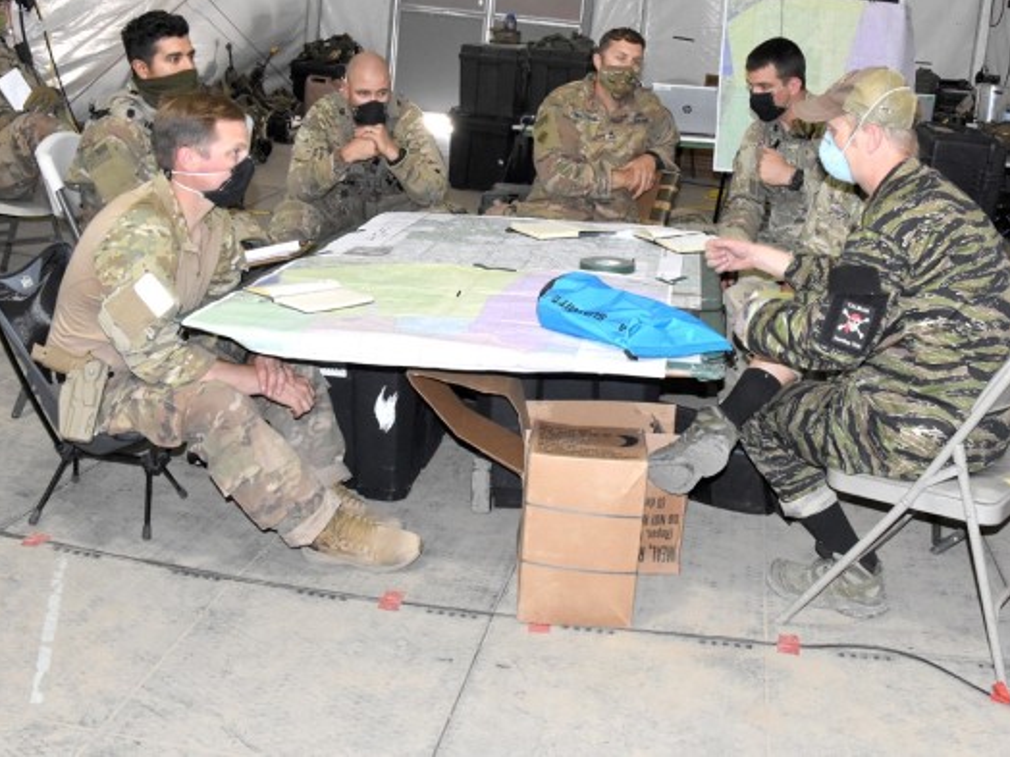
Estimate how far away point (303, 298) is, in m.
3.773
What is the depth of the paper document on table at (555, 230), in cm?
495.3
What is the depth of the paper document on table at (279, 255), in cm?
429.3
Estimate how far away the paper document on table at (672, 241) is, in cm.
485.4
